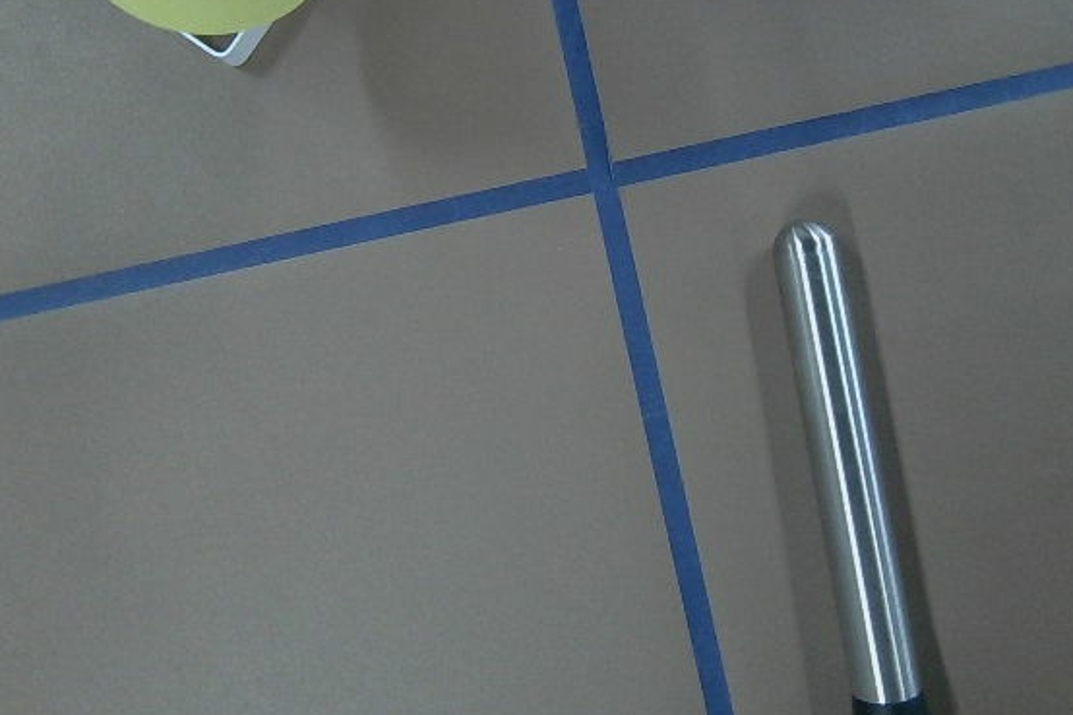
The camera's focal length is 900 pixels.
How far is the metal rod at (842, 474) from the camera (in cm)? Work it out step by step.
Real span ≈ 2.3 cm
Opposite edges: (816, 479), (879, 468)
Apparent span = √((879 − 816)² + (479 − 468)²) = 64 px
Depth = focal length × real span / apparent span = 900 × 2.3 / 64 = 32.3 cm
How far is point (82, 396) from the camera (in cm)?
34.5
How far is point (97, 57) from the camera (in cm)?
34.8
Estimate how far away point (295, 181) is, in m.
0.347
